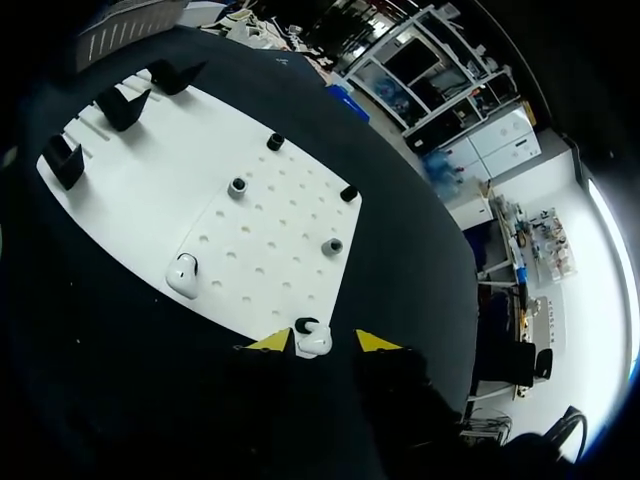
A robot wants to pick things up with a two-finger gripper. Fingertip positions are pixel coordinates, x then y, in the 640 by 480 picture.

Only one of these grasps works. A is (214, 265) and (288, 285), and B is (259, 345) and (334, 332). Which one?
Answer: B

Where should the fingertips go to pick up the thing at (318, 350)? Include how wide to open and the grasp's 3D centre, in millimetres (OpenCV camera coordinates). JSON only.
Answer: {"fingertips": [[284, 313], [318, 356]], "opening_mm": 36, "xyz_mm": [-14, 52, 121]}

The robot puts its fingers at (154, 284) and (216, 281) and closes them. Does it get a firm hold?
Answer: Yes

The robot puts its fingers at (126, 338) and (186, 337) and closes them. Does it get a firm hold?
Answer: No

